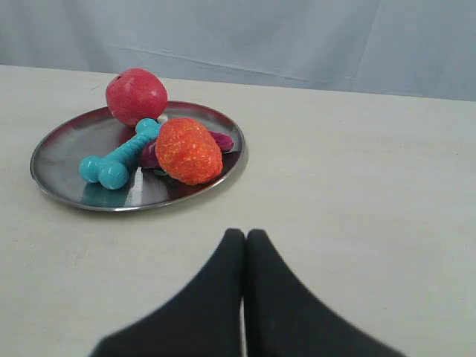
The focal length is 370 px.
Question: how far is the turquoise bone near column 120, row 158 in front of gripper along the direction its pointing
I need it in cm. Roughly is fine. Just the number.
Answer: 31

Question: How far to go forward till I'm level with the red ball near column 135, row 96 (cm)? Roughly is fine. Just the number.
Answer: 41

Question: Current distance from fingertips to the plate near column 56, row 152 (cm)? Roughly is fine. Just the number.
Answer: 42

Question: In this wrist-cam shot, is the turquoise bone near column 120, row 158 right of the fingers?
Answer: no

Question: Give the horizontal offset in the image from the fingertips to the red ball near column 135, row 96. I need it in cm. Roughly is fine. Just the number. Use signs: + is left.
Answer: 14

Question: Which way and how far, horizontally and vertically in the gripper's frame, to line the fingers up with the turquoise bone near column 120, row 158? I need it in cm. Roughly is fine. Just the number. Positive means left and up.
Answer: 14, -7

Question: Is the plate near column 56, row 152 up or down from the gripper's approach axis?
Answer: down

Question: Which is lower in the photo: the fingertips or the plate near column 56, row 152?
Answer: the fingertips

